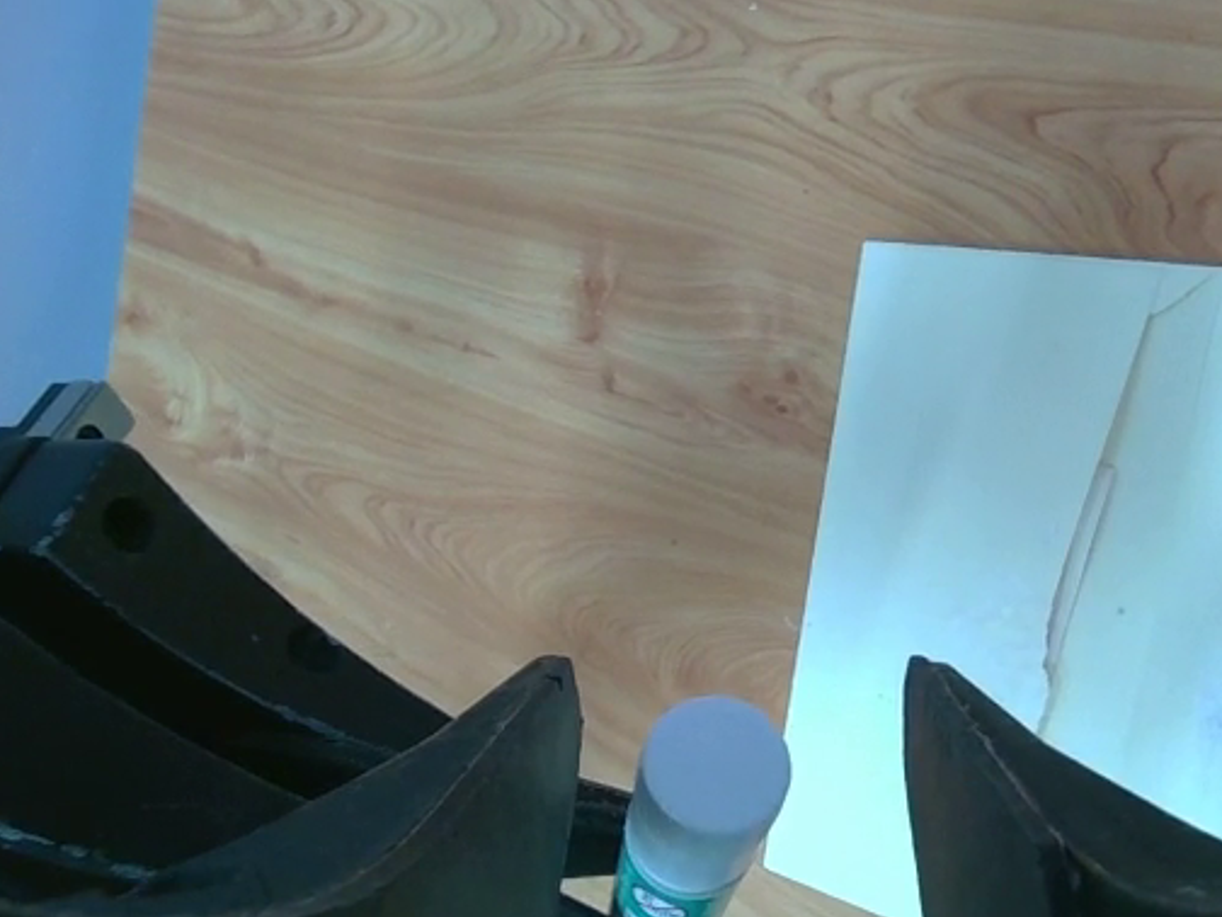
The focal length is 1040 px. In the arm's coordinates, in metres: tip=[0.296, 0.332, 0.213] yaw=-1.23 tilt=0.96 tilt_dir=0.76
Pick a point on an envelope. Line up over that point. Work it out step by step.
Envelope: pixel (1068, 542)
Going straight down, the gripper lands at: (697, 687)
Gap right in the image ~ 0.004 m
Gap up in the image ~ 0.018 m
Image right, in the arm's axes = (cos(yaw), sin(yaw)) = (cos(-1.23), sin(-1.23)) = (0.334, -0.942)
Image up, in the arm's axes = (-sin(yaw), cos(yaw)) = (0.942, 0.334)
Move = gap right * image right + gap up * image up = 0.004 * (0.334, -0.942) + 0.018 * (0.942, 0.334) = (0.018, 0.002) m
New position = tip + move = (0.296, 0.332) + (0.018, 0.002) = (0.314, 0.334) m
Length of the move = sqrt(0.018**2 + 0.002**2) = 0.018 m
Already lined up (within 0.02 m)? 0.018 < 0.02, so yes
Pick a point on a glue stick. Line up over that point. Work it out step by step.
Glue stick: pixel (716, 760)
Going straight down, the gripper lands at: (697, 687)
Gap right in the image ~ 0.004 m
Gap up in the image ~ -0.009 m
Image right, in the arm's axes = (cos(yaw), sin(yaw)) = (cos(-1.23), sin(-1.23)) = (0.334, -0.942)
Image up, in the arm's axes = (-sin(yaw), cos(yaw)) = (0.942, 0.334)
Move = gap right * image right + gap up * image up = 0.004 * (0.334, -0.942) + (-0.009) * (0.942, 0.334) = (-0.007, -0.007) m
New position = tip + move = (0.296, 0.332) + (-0.007, -0.007) = (0.289, 0.325) m
Length of the move = sqrt((-0.007)**2 + (-0.007)**2) = 0.010 m
Already lined up (within 0.02 m)? 0.010 < 0.02, so yes
